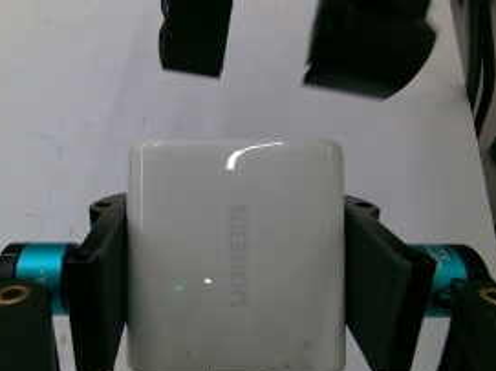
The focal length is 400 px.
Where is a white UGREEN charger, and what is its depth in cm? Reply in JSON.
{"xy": [235, 205], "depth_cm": 7.4}
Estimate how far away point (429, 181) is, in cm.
25.8
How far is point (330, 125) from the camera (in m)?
0.289
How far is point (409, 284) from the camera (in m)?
0.060
